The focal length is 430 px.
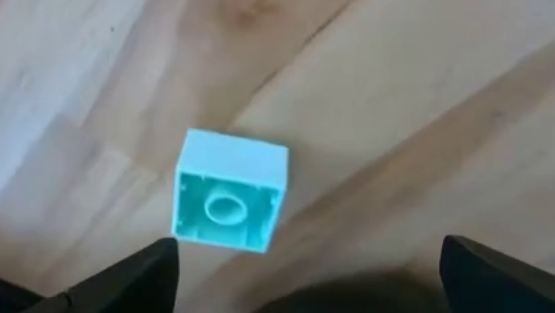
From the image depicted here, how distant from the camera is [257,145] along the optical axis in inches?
5.39

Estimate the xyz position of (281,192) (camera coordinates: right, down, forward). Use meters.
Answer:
(0.001, 0.011, 0.126)

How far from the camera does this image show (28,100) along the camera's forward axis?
0.448ft

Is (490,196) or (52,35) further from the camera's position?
(490,196)

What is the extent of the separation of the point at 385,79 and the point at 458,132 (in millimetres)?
32

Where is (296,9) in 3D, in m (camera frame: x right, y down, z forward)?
(0.005, -0.038, 0.115)

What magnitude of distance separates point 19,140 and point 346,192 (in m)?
0.12

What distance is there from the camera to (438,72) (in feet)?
0.41

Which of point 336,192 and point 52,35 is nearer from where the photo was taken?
point 52,35

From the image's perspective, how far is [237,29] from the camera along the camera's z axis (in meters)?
0.12

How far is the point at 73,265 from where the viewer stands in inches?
7.65

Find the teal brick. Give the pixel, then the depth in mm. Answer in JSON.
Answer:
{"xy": [232, 188], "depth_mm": 130}

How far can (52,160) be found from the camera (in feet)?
0.50

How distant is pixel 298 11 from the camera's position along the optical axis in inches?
4.53

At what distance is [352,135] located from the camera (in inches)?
5.51

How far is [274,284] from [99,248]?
8.0 centimetres

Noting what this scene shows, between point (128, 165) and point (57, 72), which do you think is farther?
point (128, 165)

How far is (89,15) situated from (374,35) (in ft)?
0.25
